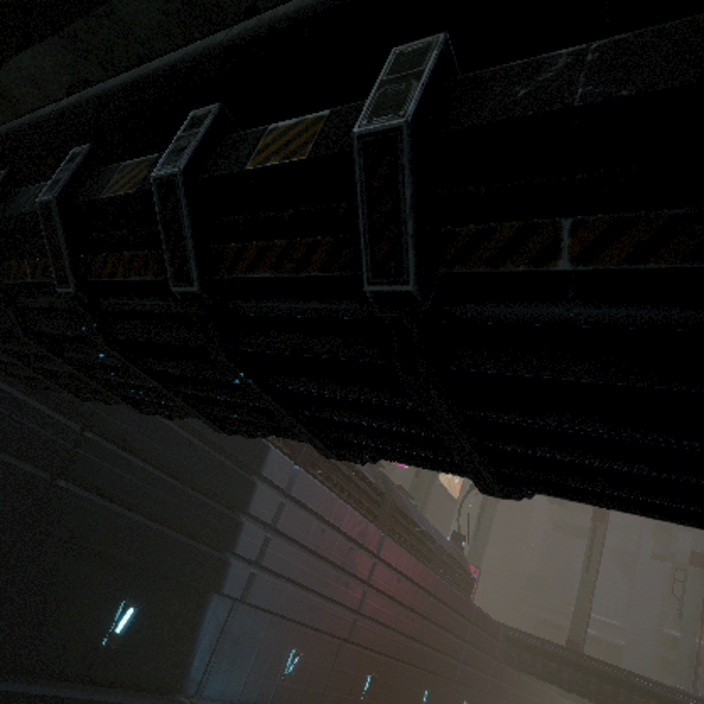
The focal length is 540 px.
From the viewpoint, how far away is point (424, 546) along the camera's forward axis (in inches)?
919

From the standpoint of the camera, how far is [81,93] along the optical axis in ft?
13.5

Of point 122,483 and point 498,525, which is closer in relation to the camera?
point 122,483

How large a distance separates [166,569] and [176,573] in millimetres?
316

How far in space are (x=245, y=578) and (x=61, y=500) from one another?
18.2 ft

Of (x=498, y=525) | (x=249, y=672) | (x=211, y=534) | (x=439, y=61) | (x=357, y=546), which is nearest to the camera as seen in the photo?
(x=439, y=61)

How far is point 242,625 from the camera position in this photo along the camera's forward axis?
1291cm

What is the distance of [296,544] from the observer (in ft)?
47.2

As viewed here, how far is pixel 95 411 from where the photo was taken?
9168 millimetres

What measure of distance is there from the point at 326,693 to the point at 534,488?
53.3 ft

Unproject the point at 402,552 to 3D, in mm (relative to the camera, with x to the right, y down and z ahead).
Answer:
(1770, 7417, 19761)

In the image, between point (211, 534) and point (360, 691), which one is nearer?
point (211, 534)

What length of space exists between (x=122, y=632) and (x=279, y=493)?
505 cm

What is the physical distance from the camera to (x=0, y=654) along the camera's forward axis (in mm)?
7973

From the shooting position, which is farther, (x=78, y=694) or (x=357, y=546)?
(x=357, y=546)

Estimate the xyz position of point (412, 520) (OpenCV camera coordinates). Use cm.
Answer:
(232, 679, 2161)

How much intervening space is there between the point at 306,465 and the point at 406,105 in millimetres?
13843

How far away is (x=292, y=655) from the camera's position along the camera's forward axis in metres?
14.7

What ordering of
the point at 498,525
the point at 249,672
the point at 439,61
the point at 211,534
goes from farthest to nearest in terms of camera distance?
the point at 498,525 > the point at 249,672 > the point at 211,534 > the point at 439,61

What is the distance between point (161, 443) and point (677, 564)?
5460 cm

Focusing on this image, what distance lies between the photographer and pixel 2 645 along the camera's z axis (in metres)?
7.99

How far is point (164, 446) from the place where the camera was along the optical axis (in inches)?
406

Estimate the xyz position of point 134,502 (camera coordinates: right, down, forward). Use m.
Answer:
(-4.17, 2.89, 9.77)
